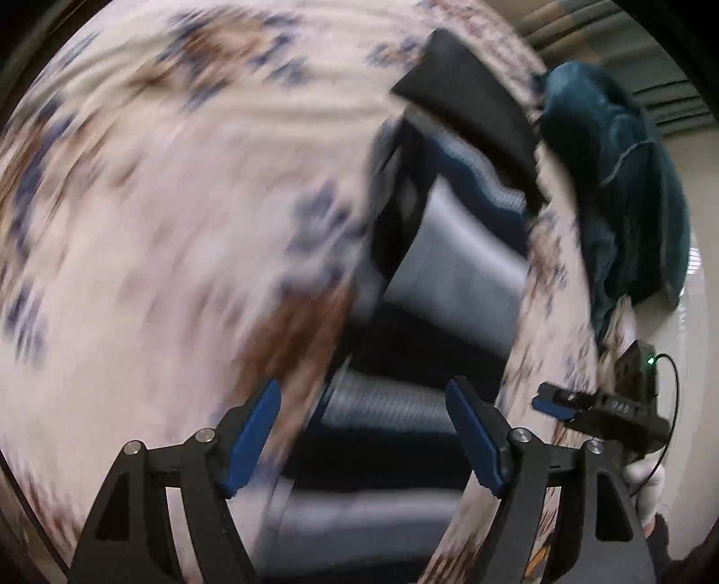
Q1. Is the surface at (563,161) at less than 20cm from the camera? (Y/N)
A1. N.

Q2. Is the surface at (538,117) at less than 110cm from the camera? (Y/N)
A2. Y.

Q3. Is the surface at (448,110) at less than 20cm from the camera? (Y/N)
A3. N.

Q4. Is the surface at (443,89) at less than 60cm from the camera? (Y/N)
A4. Y.

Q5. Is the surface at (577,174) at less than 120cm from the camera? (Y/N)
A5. Y.

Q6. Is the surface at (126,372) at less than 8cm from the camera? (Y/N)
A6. N.

